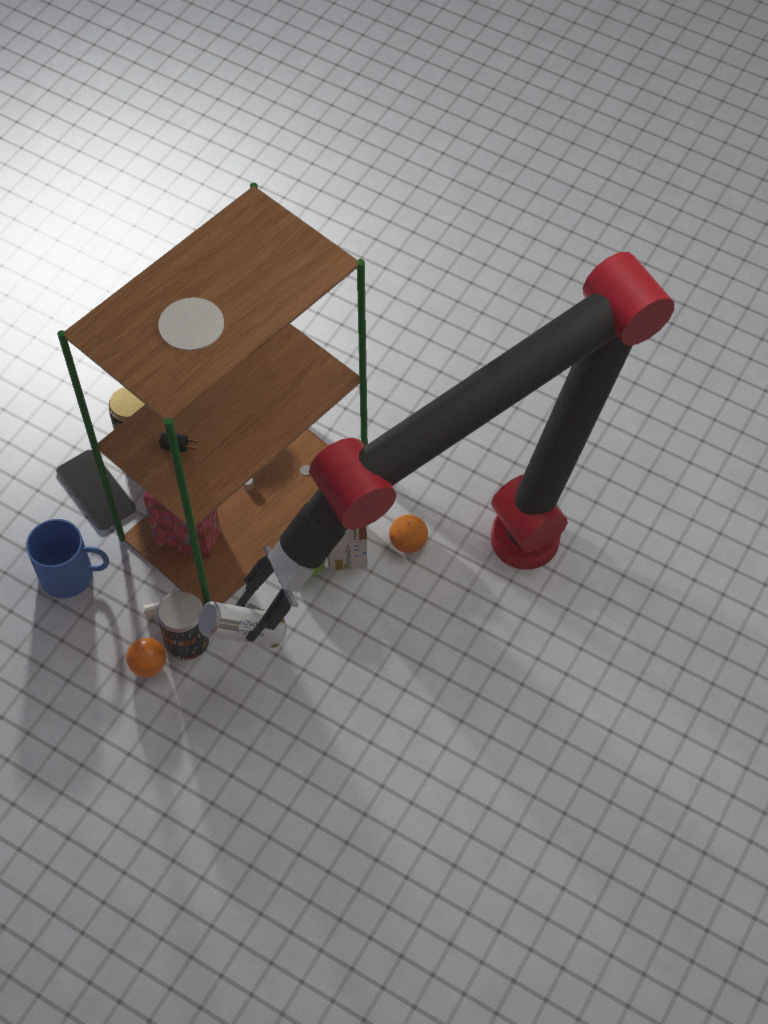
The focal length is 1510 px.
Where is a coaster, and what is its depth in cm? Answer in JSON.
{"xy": [191, 324], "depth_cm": 210.9}
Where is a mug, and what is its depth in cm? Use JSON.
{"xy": [62, 558], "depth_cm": 257.1}
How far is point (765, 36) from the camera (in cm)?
323.7
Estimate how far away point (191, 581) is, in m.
2.545
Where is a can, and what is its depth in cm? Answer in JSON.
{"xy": [237, 624], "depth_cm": 224.5}
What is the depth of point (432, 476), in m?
2.661
